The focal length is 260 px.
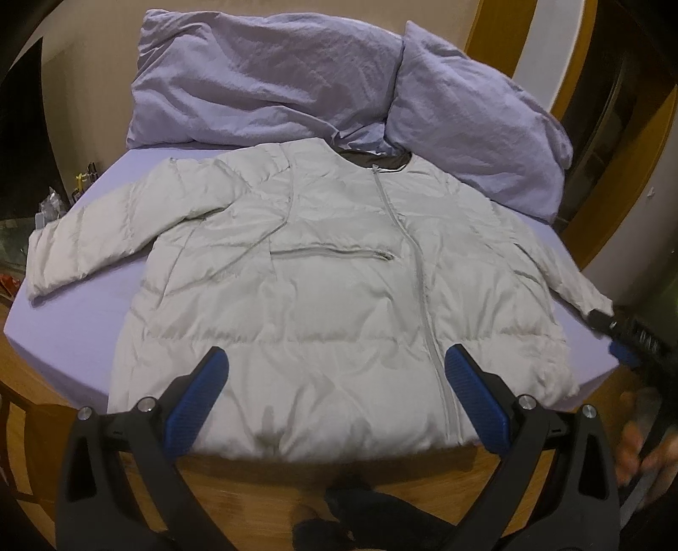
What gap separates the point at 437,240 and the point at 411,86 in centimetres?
38.9

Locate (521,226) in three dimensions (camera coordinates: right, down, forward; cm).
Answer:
(41.6, -11.4, 48.4)

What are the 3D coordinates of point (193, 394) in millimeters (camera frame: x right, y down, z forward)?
(-50, 41, 74)

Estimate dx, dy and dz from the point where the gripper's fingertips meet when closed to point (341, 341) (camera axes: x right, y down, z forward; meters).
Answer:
(0.003, 0.019, 0.080)

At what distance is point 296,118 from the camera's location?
1.511 feet

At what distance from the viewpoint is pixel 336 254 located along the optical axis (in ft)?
0.865

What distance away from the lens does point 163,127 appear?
16.21 inches

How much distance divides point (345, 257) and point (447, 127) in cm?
43.1

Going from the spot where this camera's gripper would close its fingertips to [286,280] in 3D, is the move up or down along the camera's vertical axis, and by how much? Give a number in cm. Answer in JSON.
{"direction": "up", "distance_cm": 3.1}

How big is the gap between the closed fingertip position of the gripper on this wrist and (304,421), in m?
0.068

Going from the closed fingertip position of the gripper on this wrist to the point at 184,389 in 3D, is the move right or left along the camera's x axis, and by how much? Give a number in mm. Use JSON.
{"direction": "left", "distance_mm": 52}

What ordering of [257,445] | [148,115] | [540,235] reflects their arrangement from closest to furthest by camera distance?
[257,445] < [148,115] < [540,235]

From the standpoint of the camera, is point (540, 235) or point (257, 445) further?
point (540, 235)

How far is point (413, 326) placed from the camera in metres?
0.233

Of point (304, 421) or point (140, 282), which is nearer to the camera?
point (304, 421)

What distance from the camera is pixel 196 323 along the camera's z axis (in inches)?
7.80

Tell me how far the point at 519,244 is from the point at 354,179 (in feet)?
1.111

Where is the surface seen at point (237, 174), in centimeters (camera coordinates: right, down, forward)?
(-15.4, -15.5, 36.1)

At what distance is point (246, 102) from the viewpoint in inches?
16.78

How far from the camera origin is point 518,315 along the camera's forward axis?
0.854ft

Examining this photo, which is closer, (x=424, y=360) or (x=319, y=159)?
(x=424, y=360)

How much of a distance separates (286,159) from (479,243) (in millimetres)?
348

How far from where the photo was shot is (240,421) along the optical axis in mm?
146

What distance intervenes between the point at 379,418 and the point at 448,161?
0.552m

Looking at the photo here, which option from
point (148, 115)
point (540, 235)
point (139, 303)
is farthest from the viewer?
point (540, 235)

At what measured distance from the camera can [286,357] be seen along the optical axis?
193 millimetres

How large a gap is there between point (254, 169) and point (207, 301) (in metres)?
0.257
